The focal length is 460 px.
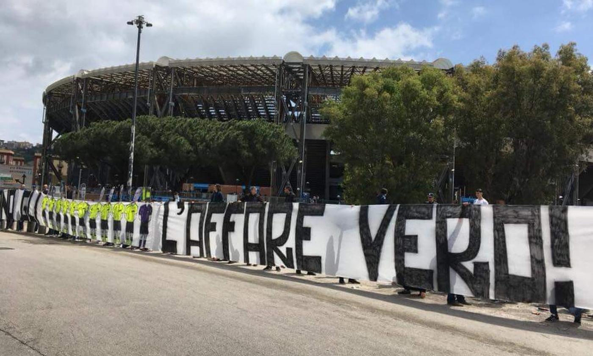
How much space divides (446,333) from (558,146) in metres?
12.9

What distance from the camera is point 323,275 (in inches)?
428

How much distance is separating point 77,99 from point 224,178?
2719 centimetres

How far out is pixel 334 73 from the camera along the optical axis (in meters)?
50.2

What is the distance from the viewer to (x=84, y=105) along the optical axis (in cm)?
6066

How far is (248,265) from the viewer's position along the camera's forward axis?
11.9 m

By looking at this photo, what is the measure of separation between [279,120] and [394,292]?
139 feet

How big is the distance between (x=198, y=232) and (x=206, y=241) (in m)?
0.43

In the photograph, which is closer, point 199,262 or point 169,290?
point 169,290

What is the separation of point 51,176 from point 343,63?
58.9 m

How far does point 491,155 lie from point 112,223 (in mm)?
13671

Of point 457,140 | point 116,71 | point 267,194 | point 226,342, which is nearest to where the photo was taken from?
point 226,342

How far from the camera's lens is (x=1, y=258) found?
10203mm

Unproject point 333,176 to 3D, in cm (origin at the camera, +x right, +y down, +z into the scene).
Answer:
(564, -22, 6844)

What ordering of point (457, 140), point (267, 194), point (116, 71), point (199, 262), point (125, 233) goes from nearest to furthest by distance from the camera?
point (199, 262), point (125, 233), point (457, 140), point (267, 194), point (116, 71)

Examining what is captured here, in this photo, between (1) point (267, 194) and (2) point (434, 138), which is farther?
(1) point (267, 194)

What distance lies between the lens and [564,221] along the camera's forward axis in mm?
6957

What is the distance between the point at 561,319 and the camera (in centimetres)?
743

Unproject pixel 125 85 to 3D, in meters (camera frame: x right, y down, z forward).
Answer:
(-23.28, -12.60, 62.00)

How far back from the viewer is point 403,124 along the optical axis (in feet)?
65.5

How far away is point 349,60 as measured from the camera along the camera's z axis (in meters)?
44.6

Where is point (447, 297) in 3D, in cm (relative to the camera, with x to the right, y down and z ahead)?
(278, 219, 837)

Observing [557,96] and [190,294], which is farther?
[557,96]
